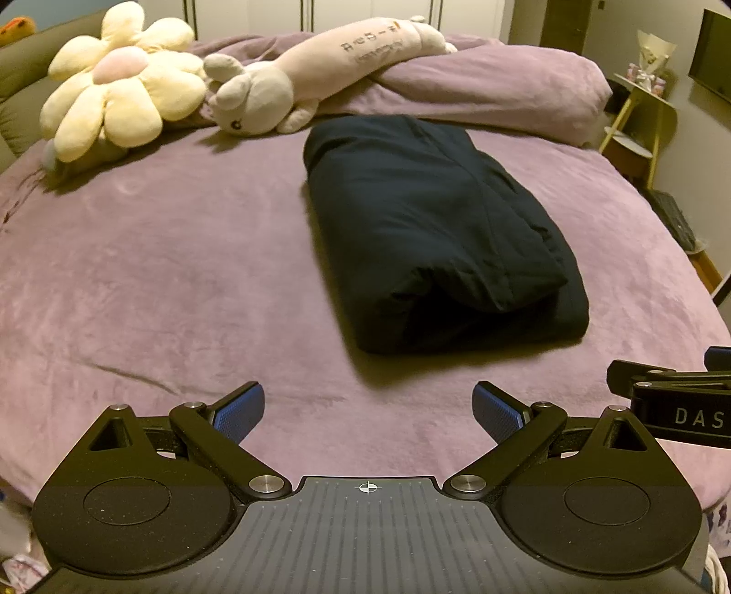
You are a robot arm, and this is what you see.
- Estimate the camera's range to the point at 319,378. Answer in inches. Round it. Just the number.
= 11
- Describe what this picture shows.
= A robot gripper is held over a bed with pinkish-purple bedding, where a dark folded piece of cloth lies in front of two plush toys and a bunched-up blanket.
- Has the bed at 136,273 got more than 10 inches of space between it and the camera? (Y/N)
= Y
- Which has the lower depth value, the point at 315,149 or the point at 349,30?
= point at 315,149
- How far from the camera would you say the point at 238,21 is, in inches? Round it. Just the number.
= 60
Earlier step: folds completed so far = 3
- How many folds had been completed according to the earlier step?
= 3 folds
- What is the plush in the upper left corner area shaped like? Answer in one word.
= Flower
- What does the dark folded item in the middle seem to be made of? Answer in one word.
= Fabric
